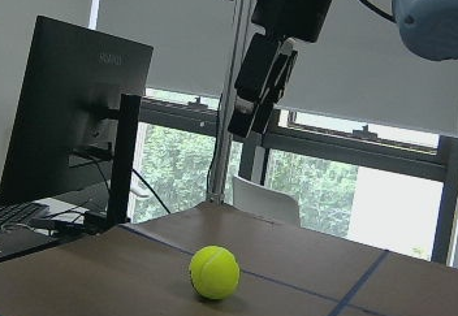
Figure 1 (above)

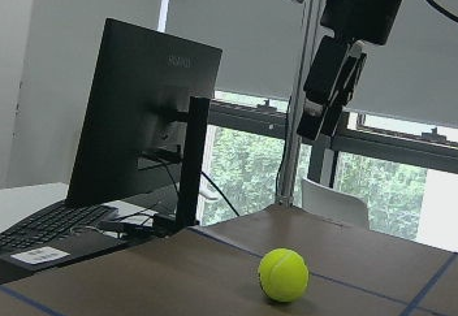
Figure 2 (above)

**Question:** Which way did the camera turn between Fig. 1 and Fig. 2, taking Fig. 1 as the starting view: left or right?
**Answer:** left

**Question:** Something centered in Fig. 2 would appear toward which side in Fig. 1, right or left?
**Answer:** left

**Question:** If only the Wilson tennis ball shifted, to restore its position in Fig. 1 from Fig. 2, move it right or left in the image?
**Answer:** left

